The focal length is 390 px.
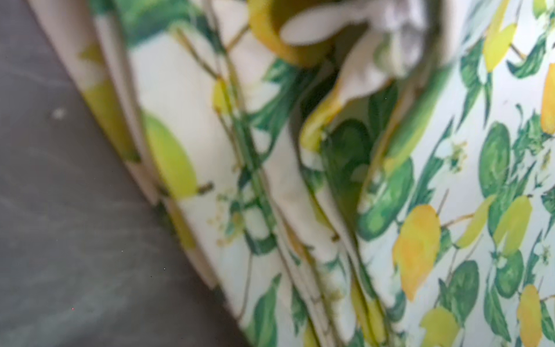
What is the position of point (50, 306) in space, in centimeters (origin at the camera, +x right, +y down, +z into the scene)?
(-3.6, 2.0, 6.7)

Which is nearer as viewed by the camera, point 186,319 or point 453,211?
point 186,319

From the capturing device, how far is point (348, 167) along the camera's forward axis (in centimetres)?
7.7

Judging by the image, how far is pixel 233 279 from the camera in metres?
0.07

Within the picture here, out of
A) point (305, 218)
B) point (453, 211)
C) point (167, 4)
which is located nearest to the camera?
point (167, 4)

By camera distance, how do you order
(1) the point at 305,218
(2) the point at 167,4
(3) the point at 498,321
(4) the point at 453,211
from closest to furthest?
(2) the point at 167,4
(1) the point at 305,218
(4) the point at 453,211
(3) the point at 498,321

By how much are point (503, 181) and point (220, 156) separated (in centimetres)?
9.8

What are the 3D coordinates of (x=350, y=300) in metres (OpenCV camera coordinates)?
(0.016, 0.026, 0.085)

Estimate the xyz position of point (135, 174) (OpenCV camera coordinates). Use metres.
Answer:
(-0.025, 0.000, 0.074)

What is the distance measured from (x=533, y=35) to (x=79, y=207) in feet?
0.41

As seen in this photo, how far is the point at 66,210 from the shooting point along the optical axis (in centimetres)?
6.8

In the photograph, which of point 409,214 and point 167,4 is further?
point 409,214

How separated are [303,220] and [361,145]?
1.8 centimetres

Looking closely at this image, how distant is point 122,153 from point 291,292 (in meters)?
0.04

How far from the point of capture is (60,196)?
0.07 m

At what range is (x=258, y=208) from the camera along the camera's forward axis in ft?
0.24

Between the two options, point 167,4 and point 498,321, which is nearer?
point 167,4

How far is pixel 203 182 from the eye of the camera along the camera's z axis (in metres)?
0.06

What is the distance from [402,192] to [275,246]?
0.03 m

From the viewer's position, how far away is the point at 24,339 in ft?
0.21

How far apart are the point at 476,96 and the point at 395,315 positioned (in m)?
0.06

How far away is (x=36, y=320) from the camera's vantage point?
0.07 meters

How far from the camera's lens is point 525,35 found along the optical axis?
0.350 ft
